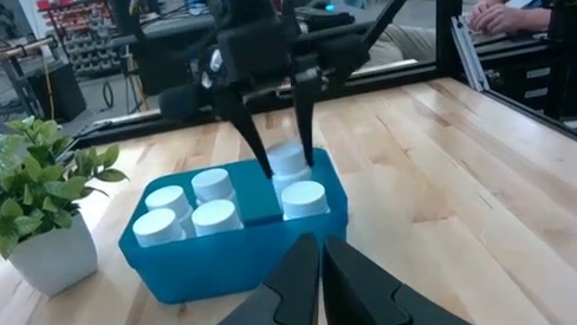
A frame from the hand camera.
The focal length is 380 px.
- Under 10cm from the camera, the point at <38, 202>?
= no
